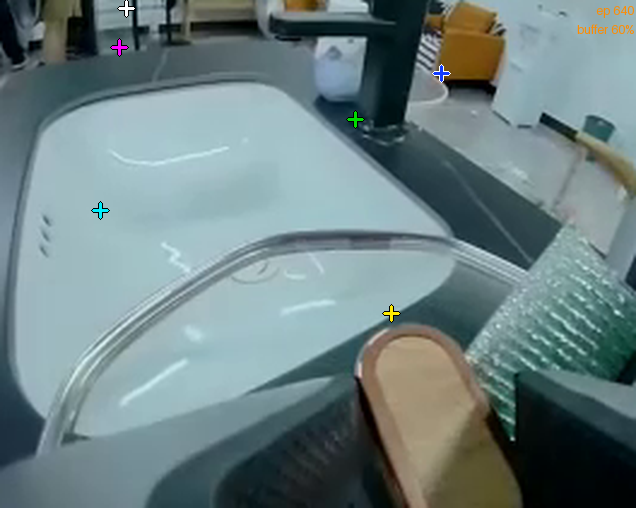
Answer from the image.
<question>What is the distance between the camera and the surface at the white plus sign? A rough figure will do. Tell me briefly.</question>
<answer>It's about 316 cm away.</answer>
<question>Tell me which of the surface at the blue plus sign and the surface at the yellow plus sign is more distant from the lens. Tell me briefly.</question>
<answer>The surface at the blue plus sign, I'd say.</answer>
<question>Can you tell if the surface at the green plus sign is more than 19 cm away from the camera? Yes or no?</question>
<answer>yes</answer>
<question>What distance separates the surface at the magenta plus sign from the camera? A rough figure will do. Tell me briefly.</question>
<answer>Its depth is about 283 cm.</answer>
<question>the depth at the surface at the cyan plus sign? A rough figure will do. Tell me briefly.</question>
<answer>It's about 40 cm away.</answer>
